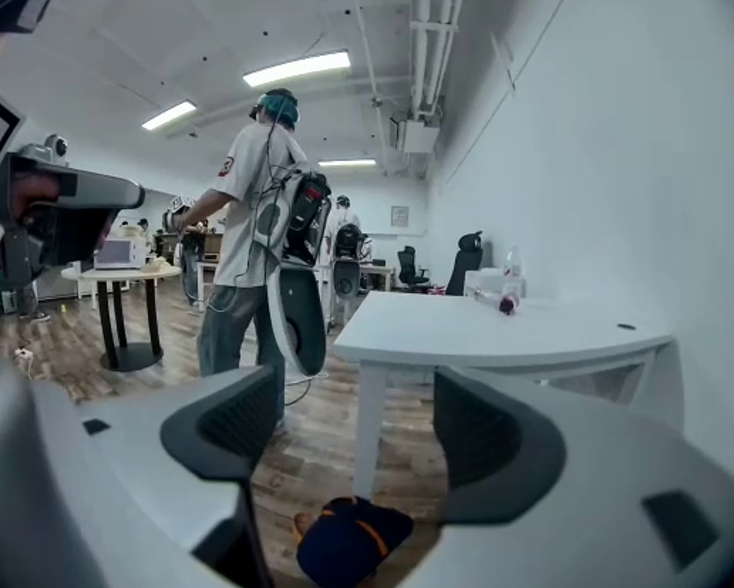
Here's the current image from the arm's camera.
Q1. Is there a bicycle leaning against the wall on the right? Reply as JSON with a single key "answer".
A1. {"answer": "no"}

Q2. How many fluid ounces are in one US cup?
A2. 8 fluid ounces

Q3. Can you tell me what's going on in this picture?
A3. A gripper's jaws frame a view of a white-walled room with a wood-look floor, where people wearing equipment on their backs stand among tables and office chairs.

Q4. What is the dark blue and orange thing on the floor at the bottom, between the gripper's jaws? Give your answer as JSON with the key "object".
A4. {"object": "cap"}

Q5. distance from the table seen at 497,329 to the spot at 370,174, in m?
A5. 5.42

